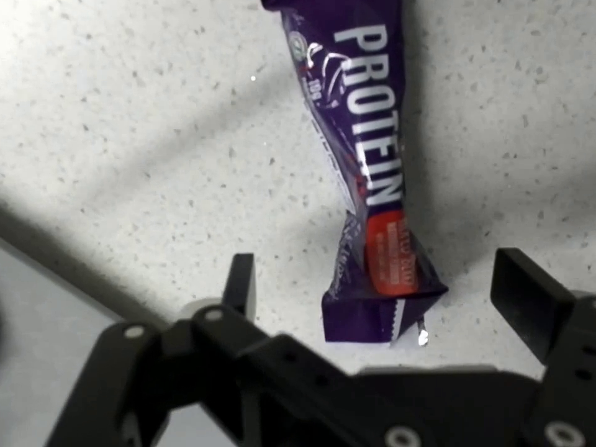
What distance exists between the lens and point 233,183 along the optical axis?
7.33 inches

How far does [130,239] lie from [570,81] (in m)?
0.185

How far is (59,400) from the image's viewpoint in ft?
0.789

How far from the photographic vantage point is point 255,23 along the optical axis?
6.25 inches

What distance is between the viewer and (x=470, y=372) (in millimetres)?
94

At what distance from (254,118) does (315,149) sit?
0.086ft

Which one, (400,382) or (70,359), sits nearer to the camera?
(400,382)

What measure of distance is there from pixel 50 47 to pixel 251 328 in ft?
0.435

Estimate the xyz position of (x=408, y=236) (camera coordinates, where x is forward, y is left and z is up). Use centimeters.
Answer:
(15.7, -3.8, -0.4)

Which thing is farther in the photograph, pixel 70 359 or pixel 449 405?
pixel 70 359

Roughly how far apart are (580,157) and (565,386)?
127 millimetres

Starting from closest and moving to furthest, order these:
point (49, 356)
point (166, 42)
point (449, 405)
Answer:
point (449, 405)
point (166, 42)
point (49, 356)

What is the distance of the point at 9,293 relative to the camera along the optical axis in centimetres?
21.0

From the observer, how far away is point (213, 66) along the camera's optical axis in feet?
0.544

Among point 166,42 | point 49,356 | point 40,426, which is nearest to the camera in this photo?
point 166,42

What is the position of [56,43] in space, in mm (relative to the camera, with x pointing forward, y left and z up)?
(163, 88, 66)

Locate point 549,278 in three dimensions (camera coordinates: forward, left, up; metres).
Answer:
(0.133, -0.073, -0.016)

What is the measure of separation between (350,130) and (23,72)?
0.125 metres

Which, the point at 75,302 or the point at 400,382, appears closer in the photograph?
the point at 400,382

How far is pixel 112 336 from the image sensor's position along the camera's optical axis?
106mm

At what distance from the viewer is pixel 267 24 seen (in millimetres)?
159

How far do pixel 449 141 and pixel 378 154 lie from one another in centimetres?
4.2

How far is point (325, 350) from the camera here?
22.4cm
